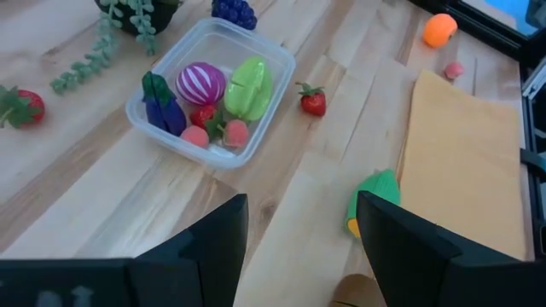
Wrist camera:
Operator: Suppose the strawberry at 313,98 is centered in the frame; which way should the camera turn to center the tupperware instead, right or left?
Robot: Left.
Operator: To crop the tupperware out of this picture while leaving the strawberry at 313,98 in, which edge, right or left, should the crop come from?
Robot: Left.
